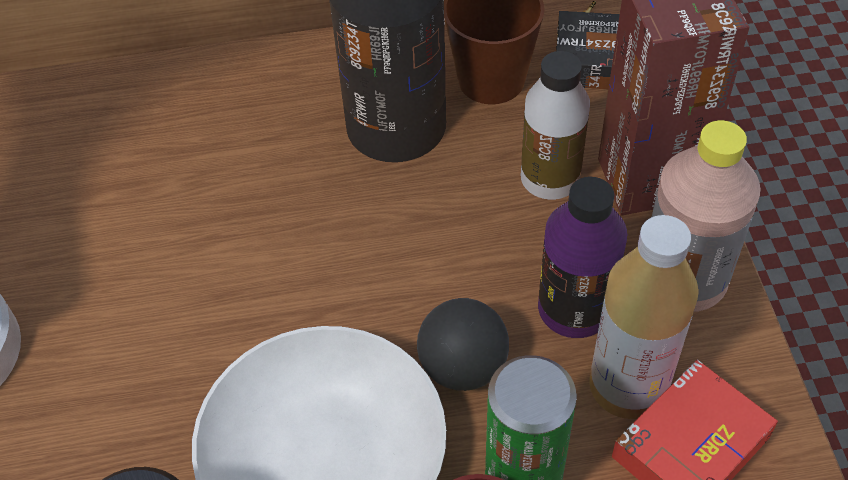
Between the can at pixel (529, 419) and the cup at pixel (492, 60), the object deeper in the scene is the cup.
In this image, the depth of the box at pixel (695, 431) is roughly 0.757 m.
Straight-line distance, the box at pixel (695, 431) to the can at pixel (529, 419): 0.166 m.
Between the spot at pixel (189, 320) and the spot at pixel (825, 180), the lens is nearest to the spot at pixel (189, 320).
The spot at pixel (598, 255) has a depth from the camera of 0.755 m.
